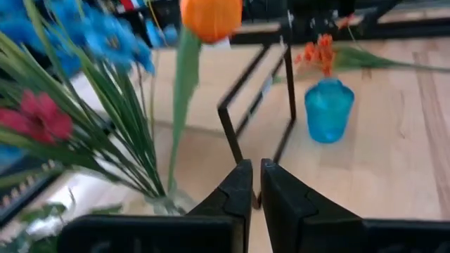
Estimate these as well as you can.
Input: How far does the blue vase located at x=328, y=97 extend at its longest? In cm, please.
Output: 10.5
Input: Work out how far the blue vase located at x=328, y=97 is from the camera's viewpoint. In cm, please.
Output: 33.5
